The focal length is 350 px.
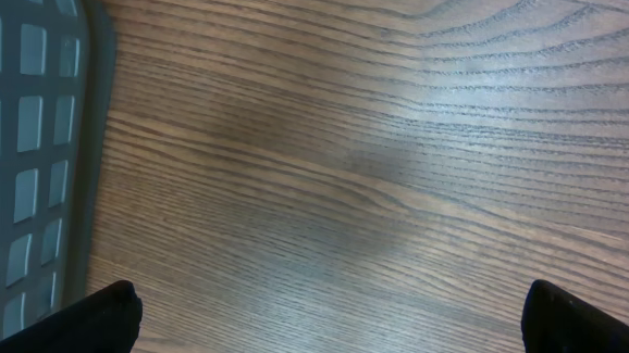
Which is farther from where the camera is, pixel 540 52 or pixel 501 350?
pixel 501 350

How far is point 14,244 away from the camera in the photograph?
17.2cm

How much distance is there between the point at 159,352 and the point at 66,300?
0.079 m

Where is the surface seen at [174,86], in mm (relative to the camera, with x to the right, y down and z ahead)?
(-92, -59, 230)

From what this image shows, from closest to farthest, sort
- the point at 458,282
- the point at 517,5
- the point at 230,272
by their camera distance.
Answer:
the point at 517,5 → the point at 458,282 → the point at 230,272

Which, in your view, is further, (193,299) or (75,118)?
(193,299)

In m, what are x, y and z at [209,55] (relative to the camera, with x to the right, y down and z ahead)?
(-0.067, -0.077, 0.223)

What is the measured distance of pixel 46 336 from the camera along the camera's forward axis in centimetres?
6.5

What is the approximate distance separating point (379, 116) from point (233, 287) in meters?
0.156

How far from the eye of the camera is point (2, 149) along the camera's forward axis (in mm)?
153

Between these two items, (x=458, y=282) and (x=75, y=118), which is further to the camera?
(x=458, y=282)

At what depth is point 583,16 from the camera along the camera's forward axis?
19.2 cm

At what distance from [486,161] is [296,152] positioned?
117 millimetres

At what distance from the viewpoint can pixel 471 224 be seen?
22.2cm

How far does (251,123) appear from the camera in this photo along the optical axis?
0.228 meters

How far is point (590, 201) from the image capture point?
21.0cm

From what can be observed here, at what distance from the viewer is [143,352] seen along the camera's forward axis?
0.276 metres

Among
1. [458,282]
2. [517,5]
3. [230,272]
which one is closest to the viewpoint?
[517,5]

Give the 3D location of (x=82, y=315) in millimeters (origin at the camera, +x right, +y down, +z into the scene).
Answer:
(-49, 29, 73)

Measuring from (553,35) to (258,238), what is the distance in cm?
21.5

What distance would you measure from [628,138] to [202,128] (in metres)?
0.255

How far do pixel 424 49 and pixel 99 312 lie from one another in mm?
200

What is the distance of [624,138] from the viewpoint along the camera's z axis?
0.660 ft
